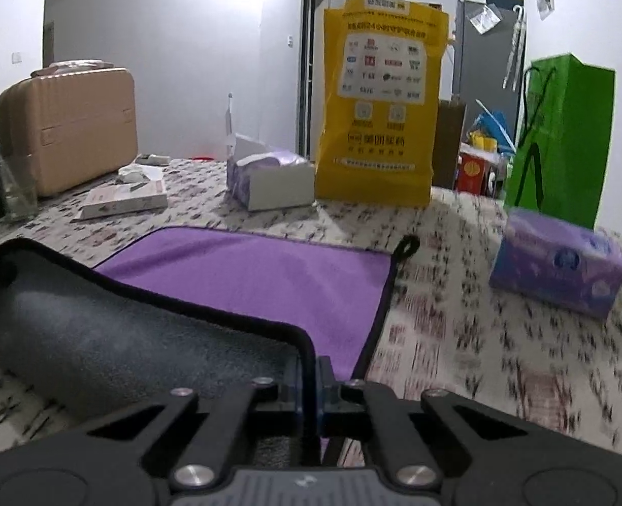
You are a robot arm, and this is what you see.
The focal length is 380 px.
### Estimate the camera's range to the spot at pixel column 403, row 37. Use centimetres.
43.7cm

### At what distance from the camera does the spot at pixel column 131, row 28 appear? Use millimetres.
2807mm

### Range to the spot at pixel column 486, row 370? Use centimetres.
23.7cm

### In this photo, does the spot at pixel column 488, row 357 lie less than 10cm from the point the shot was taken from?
No

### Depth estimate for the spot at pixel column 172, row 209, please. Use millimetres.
520mm

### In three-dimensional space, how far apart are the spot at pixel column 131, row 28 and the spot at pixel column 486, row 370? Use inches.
151.4in

